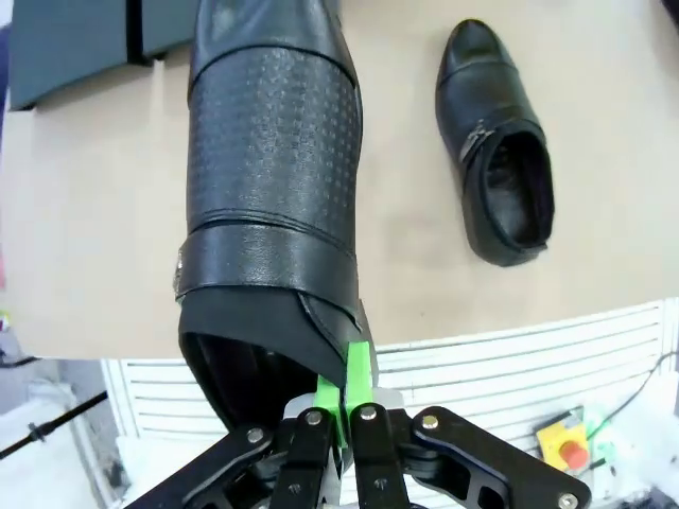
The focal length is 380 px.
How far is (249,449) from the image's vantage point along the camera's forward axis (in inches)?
3.84

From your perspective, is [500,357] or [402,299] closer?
[402,299]

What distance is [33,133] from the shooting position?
1.351 ft

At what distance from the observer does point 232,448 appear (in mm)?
98

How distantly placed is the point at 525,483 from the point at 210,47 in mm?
179

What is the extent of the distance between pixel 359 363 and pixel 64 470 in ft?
6.178

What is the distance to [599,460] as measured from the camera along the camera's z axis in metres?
0.494

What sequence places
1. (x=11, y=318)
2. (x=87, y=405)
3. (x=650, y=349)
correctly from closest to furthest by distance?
(x=11, y=318)
(x=650, y=349)
(x=87, y=405)

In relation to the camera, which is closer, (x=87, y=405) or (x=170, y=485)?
(x=170, y=485)

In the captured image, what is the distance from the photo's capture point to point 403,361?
0.550 meters

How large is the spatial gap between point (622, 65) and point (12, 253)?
91.2 centimetres

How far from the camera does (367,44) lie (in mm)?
389

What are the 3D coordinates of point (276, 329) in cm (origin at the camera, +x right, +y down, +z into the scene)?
(-2.0, 2.1, 11.6)

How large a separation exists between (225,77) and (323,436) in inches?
5.00

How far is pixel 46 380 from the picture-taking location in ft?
4.463

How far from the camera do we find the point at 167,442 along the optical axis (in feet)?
1.873

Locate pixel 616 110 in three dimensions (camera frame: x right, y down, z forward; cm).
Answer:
(35.1, -19.2, 38.0)

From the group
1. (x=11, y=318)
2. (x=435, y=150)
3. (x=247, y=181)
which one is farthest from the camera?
(x=11, y=318)

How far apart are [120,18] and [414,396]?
639 millimetres

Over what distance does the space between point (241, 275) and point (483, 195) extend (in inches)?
10.48

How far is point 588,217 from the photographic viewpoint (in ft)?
1.288

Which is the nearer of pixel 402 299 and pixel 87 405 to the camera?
pixel 402 299

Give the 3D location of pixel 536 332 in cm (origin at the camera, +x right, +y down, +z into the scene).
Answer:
(29.7, 11.1, 53.8)
